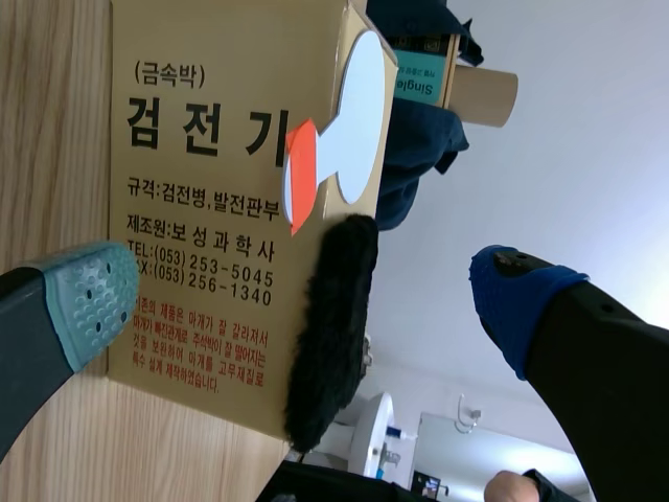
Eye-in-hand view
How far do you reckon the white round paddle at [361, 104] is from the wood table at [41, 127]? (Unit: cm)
Around 12.3 centimeters.
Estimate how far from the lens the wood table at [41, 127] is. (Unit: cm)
About 15.2 centimeters from the camera.
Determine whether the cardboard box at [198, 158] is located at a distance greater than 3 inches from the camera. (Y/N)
Y
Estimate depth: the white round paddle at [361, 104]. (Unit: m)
I'd say 0.168 meters.
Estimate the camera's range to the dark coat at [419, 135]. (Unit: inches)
About 21.8 inches from the camera.
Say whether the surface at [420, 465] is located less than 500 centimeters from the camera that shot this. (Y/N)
Y
